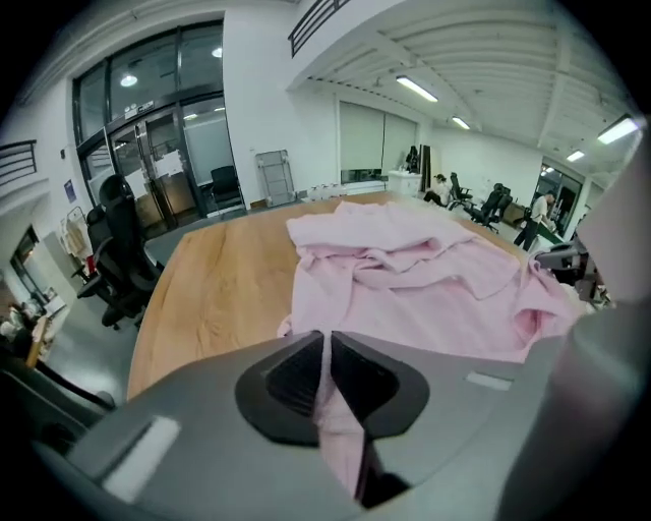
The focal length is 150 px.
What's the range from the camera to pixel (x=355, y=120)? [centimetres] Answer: 320.7
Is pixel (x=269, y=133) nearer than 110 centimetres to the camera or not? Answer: No
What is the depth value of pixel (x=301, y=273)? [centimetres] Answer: 23.7
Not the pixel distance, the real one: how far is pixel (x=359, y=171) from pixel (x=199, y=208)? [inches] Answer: 169.0
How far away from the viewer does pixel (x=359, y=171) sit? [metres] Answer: 4.137
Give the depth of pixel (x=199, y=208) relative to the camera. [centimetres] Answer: 278.3
